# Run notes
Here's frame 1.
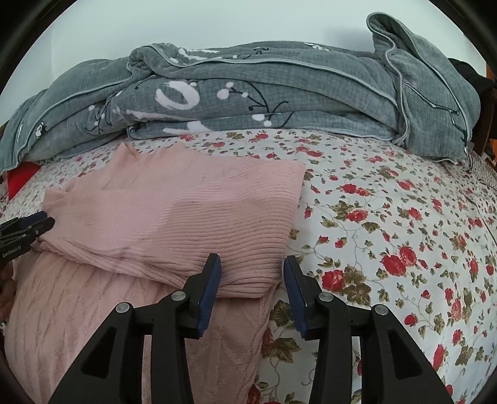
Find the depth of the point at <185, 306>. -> Depth: 7.0cm.
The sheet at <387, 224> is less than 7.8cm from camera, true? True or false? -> false
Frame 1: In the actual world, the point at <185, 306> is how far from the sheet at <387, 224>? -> I get 17.6cm.
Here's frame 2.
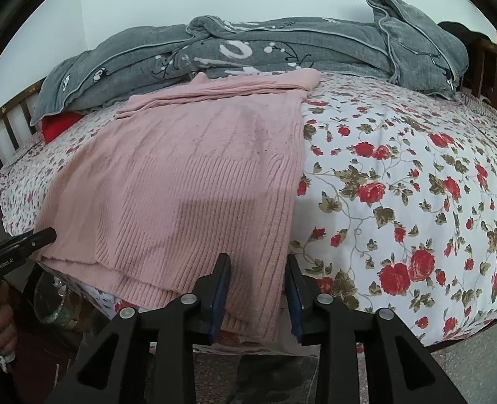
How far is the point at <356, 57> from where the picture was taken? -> Close to 41.2cm.
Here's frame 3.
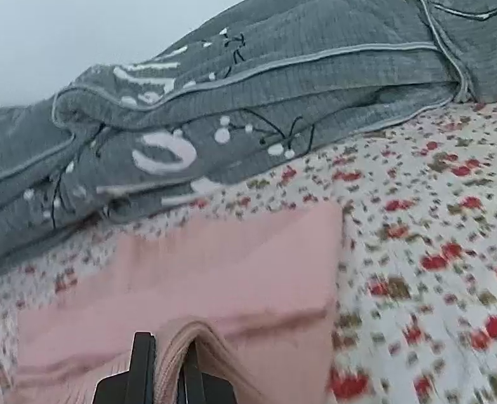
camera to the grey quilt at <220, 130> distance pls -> 56.1cm.
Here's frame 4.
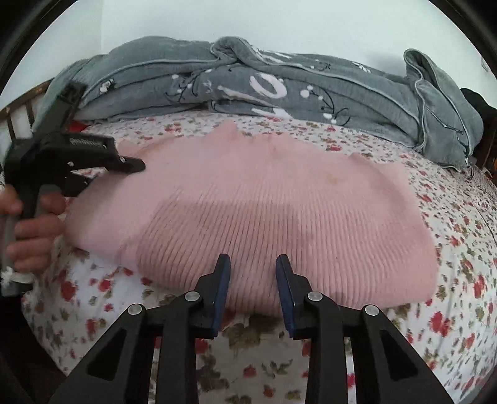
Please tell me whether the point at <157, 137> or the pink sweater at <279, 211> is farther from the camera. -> That would be the point at <157, 137>.
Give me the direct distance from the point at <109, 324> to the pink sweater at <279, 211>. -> It's about 16.3cm.
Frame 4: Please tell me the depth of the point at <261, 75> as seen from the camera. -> The depth is 39.1cm.
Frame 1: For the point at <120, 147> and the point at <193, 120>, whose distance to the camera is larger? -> The point at <193, 120> is more distant.
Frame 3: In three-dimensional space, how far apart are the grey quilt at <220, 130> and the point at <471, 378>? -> About 45.4cm apart.
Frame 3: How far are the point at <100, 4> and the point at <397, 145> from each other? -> roughly 68.6cm
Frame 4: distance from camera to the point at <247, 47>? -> Its depth is about 38.7cm.
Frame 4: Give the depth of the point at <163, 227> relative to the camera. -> Approximately 13.3cm.
